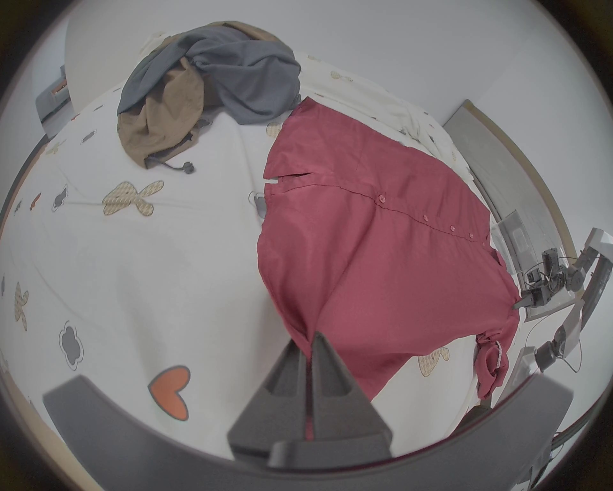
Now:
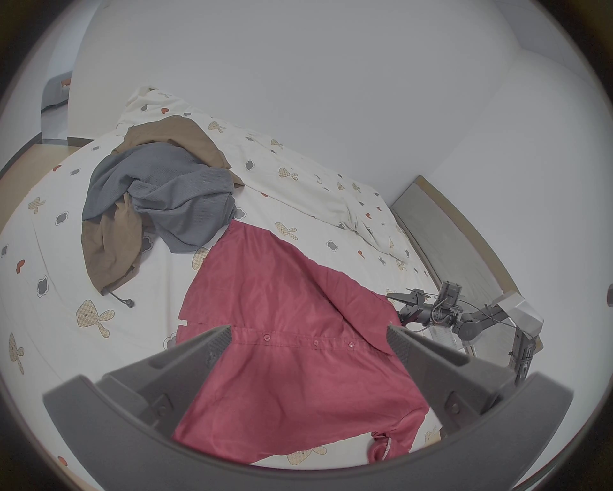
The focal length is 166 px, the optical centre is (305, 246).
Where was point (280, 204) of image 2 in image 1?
[339, 104]
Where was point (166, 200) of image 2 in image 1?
[240, 54]
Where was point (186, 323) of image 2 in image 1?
[276, 181]
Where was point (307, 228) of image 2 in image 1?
[373, 125]
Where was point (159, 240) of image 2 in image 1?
[221, 115]
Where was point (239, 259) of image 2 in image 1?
[322, 129]
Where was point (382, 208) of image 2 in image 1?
[435, 126]
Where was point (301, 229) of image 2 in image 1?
[369, 124]
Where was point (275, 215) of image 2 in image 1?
[339, 110]
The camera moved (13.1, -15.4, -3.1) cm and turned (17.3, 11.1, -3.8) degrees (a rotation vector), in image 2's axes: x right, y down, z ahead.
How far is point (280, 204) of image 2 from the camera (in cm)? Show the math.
In image 1: (339, 104)
Lens distortion: too large to triangulate
Depth by eye: about 59.5 cm
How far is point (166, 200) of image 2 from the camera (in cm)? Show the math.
In image 1: (240, 54)
Lens distortion: too large to triangulate
Depth by eye: about 23.4 cm
